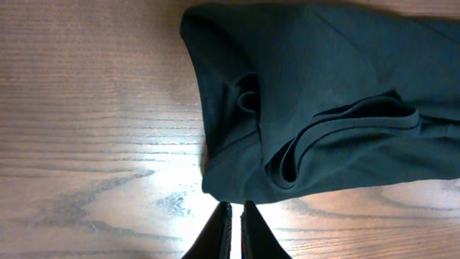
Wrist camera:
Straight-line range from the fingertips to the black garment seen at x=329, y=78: 13.0 centimetres.
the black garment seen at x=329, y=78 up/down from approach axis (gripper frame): Up by 3.0 centimetres.
